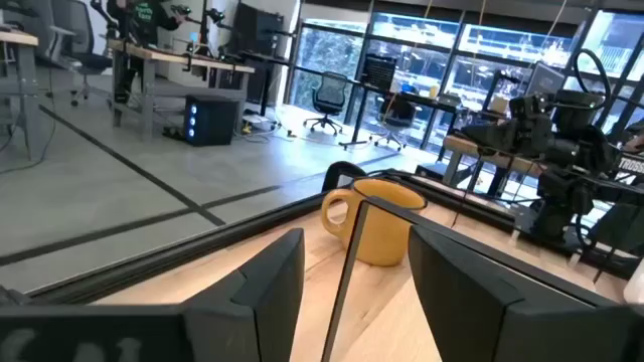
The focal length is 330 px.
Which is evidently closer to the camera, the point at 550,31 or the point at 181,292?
the point at 181,292

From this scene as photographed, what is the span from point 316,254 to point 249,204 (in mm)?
1803

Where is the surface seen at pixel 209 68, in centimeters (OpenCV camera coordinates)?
(-113.5, -113.4, 319.0)

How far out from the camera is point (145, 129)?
283.9cm

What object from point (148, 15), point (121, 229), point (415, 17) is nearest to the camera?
point (121, 229)

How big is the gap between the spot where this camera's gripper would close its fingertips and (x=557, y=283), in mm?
96

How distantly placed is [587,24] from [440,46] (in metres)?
1.472

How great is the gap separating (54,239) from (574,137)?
6.278 ft

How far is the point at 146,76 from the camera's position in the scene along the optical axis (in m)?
2.731

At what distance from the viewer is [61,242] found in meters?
1.448

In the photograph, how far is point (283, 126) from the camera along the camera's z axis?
4282mm

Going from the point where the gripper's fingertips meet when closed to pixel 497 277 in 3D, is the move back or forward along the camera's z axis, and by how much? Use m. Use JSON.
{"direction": "back", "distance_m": 0.040}

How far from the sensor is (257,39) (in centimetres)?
361.0

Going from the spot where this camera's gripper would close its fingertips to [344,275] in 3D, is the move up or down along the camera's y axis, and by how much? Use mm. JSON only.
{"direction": "down", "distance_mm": 38}

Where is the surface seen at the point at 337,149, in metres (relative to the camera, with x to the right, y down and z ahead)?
(0.149, -0.418, 3.919)

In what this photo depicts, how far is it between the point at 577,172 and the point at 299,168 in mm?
2589

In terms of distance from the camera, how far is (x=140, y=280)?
325 millimetres

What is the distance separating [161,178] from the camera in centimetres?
226.4

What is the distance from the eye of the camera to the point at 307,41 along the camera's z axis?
4701mm

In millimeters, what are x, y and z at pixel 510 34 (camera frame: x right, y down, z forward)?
(2095, -1689, 3643)

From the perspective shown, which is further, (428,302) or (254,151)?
(254,151)

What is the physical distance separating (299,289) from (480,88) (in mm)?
4319

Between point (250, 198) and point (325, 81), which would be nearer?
point (250, 198)

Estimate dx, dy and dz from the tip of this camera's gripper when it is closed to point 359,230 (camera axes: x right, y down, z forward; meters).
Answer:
(0.010, 0.008, 0.083)

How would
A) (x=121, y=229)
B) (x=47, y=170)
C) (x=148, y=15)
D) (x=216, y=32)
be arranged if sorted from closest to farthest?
(x=121, y=229)
(x=47, y=170)
(x=148, y=15)
(x=216, y=32)

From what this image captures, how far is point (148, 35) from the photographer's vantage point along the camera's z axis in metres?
2.763

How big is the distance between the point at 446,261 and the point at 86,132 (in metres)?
3.441
